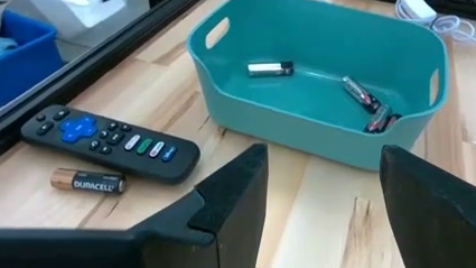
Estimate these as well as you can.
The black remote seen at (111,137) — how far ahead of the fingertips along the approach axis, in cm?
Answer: 15.2 cm
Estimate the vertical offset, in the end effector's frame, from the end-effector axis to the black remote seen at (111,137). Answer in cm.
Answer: 6.6 cm down
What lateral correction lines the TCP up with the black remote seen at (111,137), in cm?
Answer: 14.9 cm left
